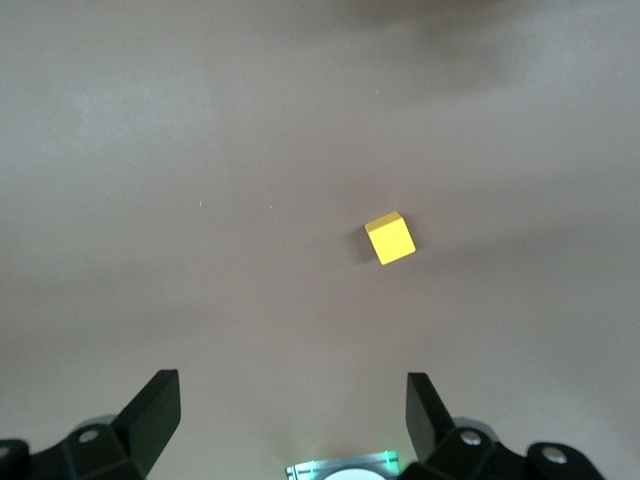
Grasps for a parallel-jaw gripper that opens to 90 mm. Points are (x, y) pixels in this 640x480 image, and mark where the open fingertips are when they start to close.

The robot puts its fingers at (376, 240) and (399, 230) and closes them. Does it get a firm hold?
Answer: No

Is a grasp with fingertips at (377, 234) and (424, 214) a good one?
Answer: No

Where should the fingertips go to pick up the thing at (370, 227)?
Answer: [[364, 245], [411, 225]]

